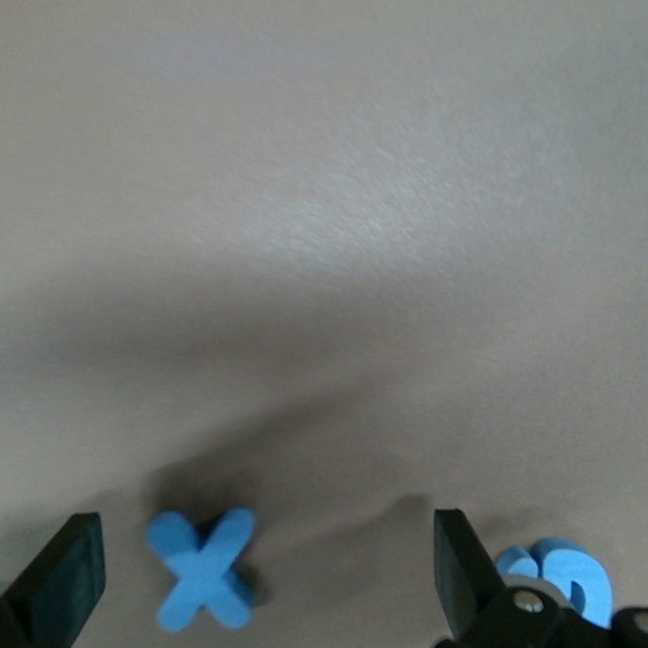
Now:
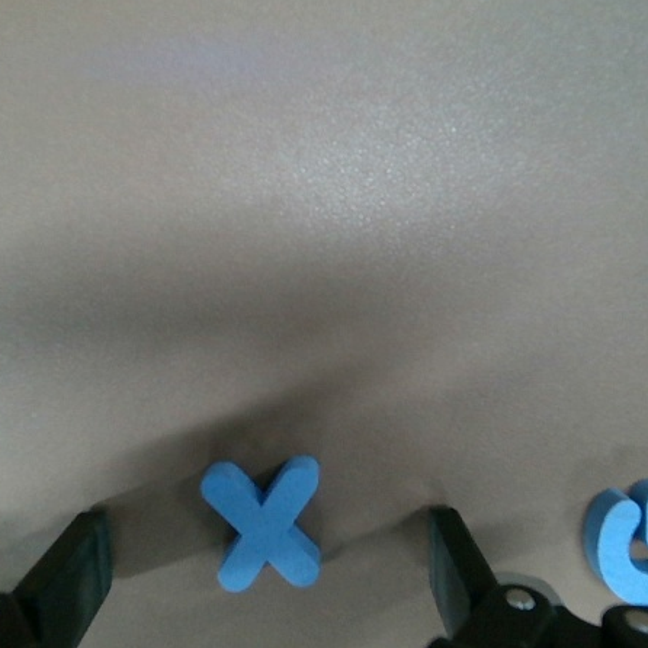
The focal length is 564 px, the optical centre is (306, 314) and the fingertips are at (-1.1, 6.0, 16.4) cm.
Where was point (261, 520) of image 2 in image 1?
[199, 566]
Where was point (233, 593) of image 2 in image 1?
[171, 633]
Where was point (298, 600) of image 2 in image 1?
[230, 641]
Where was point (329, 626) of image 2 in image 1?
out of view
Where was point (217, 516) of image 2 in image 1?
[159, 562]
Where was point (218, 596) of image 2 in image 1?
[157, 636]
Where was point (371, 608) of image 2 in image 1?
out of view
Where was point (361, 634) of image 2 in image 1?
out of view
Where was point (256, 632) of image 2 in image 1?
out of view
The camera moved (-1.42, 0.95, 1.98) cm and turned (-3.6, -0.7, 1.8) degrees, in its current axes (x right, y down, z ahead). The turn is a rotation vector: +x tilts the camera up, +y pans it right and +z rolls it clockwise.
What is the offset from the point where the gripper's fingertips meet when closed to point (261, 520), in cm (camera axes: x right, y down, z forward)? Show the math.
Same point in image 1: (199, 566)
Lens distortion: small
With the camera's turn undone = (199, 566) rotated by (3.6, 0.7, -1.8) degrees = (216, 527)
Parallax in x = 216 − 261 = -45 px
Pixels from centre = 216 − 306 = -90 px
Depth = (focal length × move right − pixels from centre × move ahead) ÷ parallax = (564 × (-1.42) − (-90) × 1.98) ÷ (-45) = (-800.88 − (-178.2)) ÷ (-45) = -622.68 ÷ (-45) = 13.8 cm
Right of the camera = (x − centre x) × depth ÷ focal length = (261 − 306) × 13.8 ÷ 564 = -1.1 cm
Down from the camera = (y − centre y) × depth ÷ focal length = (520 − 314) × 13.8 ÷ 564 = 5.0 cm
Offset = (right, down, depth) − fingertips = (-1.1, 5.0, 13.8) − (-1.1, 6.0, 16.4) = (0.0, -1.0, -2.6) cm
Between the fingers? maybe
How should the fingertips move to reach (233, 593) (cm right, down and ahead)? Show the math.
Same point in image 1: (171, 633)
Lens distortion: small
With the camera's turn undone = (171, 633) rotated by (3.6, 0.7, -1.8) degrees = (192, 591)
Parallax in x = 192 − 233 = -41 px
Pixels from centre = 192 − 306 = -114 px
Depth = (focal length × move right − pixels from centre × move ahead) ÷ parallax = (564 × (-1.42) − (-114) × 1.98) ÷ (-41) = (-800.88 − (-225.72)) ÷ (-41) = -575.16 ÷ (-41) = 14.0 cm
Right of the camera = (x − centre x) × depth ÷ focal length = (233 − 306) × 14.0 ÷ 564 = -1.8 cm
Down from the camera = (y − centre y) × depth ÷ focal length = (593 − 314) × 14.0 ÷ 564 = 6.9 cm
Offset = (right, down, depth) − fingertips = (-1.8, 6.9, 14.0) − (-1.1, 6.0, 16.4) = (-0.7, 0.9, -2.4) cm
Between the fingers? yes
